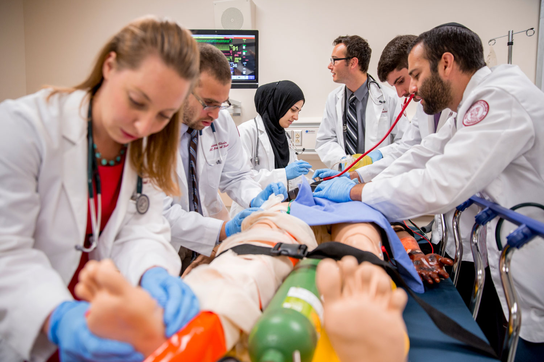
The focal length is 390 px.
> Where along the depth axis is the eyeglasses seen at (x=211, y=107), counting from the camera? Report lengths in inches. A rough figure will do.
57 inches
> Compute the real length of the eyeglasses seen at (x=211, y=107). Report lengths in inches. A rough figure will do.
6 inches
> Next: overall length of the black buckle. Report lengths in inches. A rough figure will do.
4 inches
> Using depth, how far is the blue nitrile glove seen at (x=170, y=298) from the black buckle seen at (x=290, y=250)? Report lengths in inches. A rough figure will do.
13 inches
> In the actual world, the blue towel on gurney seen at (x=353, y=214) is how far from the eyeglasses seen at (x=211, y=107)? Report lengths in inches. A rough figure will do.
25 inches
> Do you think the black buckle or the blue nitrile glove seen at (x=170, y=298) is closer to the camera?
the blue nitrile glove
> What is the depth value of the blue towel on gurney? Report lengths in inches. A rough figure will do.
52 inches
